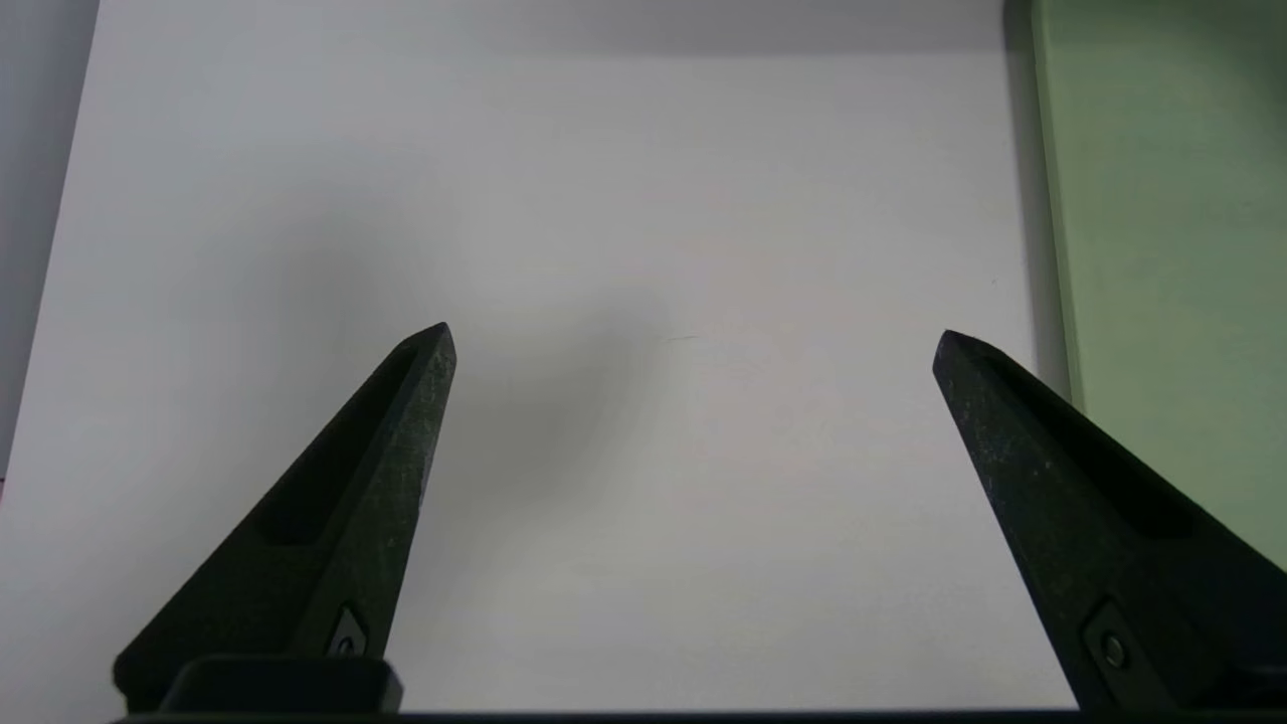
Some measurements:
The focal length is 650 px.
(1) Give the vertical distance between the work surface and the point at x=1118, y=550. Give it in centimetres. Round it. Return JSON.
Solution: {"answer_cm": 18}
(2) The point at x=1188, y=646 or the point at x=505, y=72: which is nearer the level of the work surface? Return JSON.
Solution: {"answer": "point at x=505, y=72"}
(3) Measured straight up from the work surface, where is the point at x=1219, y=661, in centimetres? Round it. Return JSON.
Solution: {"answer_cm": 19}
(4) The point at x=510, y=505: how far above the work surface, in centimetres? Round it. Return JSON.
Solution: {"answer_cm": 0}
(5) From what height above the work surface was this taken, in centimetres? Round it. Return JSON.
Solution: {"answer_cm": 26}
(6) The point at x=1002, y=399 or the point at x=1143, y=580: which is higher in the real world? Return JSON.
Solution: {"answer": "point at x=1143, y=580"}
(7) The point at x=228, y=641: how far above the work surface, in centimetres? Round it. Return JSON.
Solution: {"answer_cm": 19}
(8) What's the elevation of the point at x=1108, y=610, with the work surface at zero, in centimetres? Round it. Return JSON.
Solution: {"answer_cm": 17}
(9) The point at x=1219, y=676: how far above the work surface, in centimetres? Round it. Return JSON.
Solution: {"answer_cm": 19}
